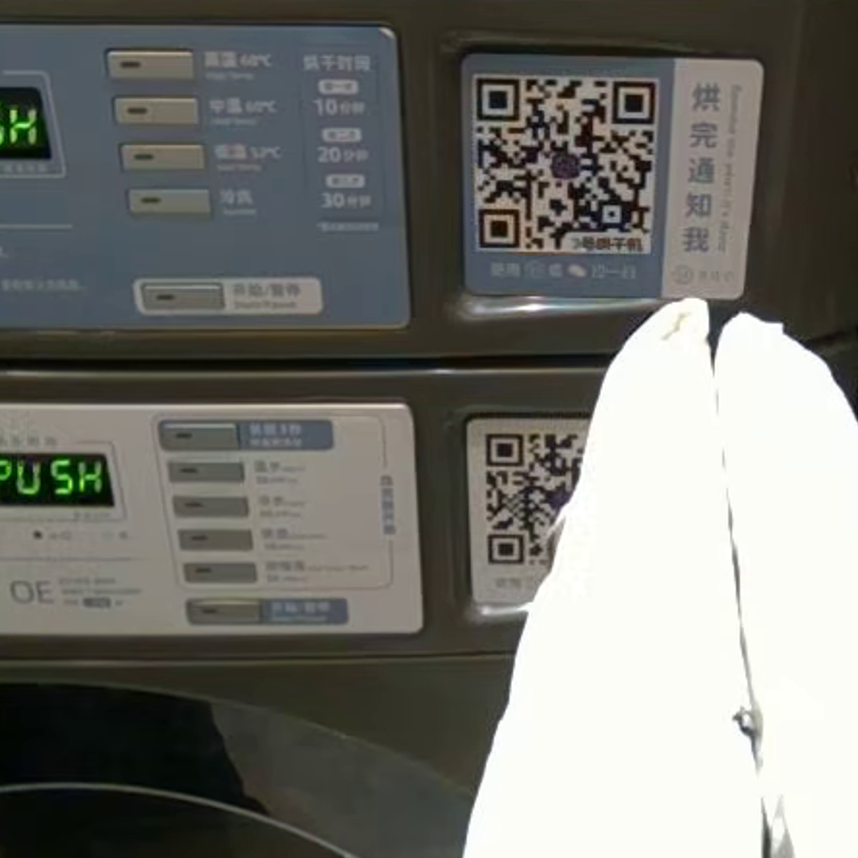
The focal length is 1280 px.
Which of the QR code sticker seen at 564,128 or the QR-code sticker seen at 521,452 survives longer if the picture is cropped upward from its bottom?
the QR code sticker

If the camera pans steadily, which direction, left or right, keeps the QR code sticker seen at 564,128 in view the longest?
right

